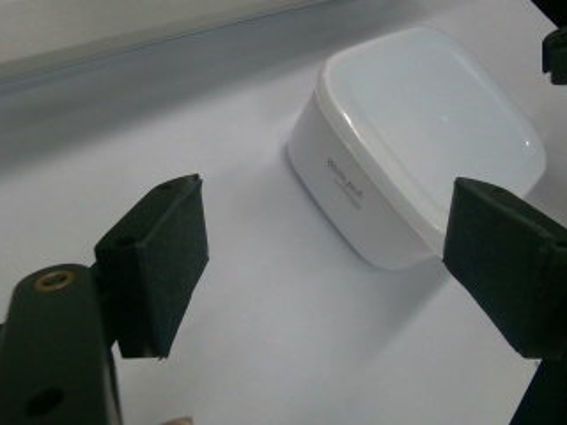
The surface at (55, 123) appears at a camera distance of 0.189 meters.
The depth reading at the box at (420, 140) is 0.181 meters.
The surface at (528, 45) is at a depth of 0.420 meters.
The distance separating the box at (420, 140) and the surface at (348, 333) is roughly 0.103 meters.
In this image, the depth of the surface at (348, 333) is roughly 0.194 meters.
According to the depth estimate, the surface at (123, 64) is 0.217 meters from the camera.
